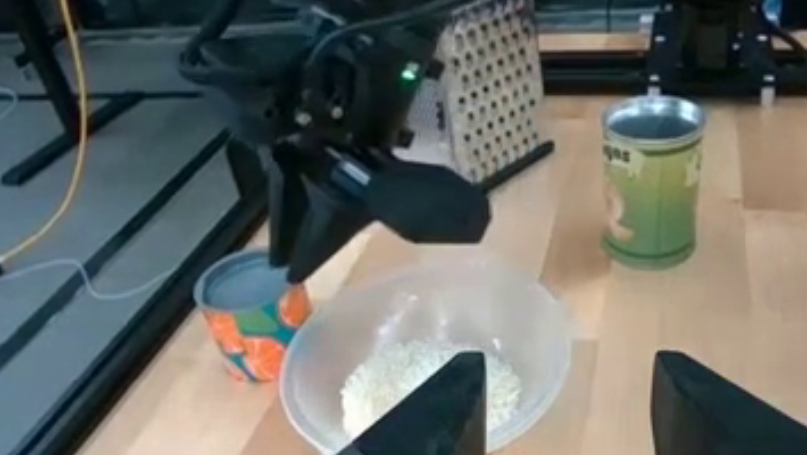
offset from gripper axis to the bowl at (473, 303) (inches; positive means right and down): -1.0, 5.2
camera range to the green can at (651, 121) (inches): 19.6
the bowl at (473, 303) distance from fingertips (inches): 13.7
